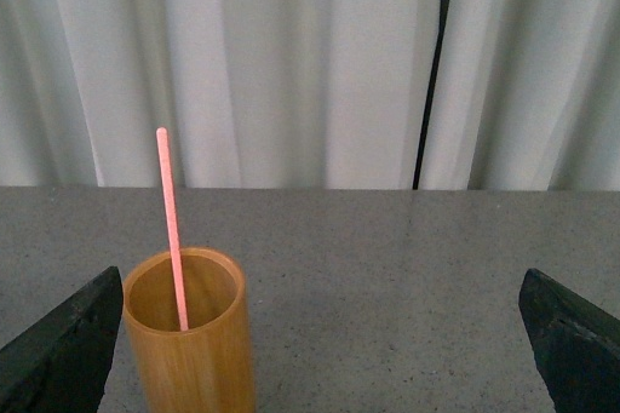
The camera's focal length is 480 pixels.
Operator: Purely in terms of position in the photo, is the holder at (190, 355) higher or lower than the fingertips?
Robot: lower
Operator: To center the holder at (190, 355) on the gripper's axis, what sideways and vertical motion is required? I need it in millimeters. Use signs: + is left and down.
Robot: [58, 170]
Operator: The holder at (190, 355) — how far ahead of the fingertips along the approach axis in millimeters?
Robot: 119
